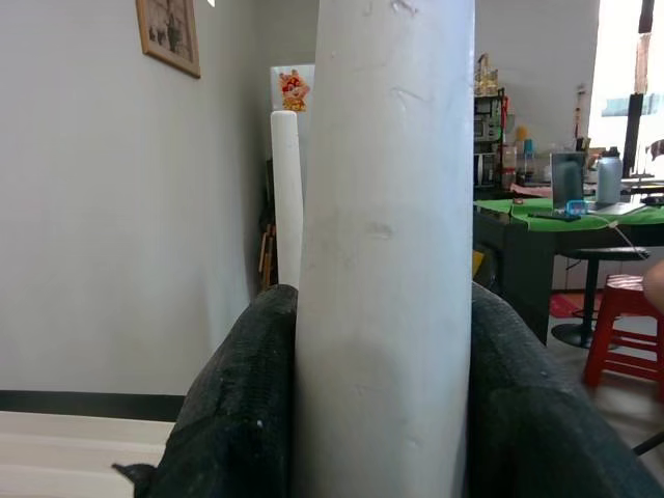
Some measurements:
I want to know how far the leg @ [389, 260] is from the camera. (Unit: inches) 2.4
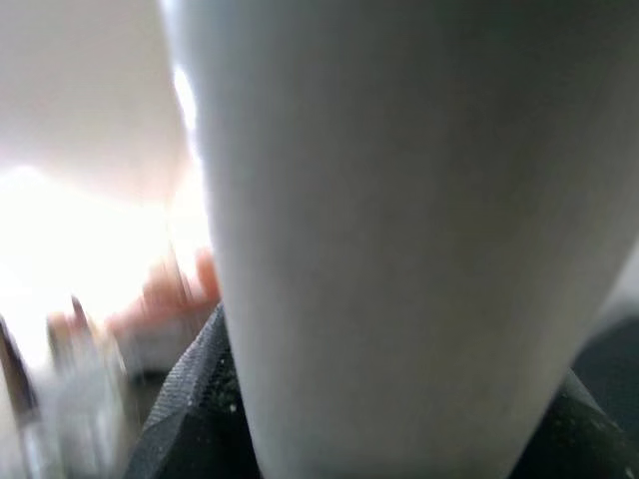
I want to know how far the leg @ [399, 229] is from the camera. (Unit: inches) 1.7
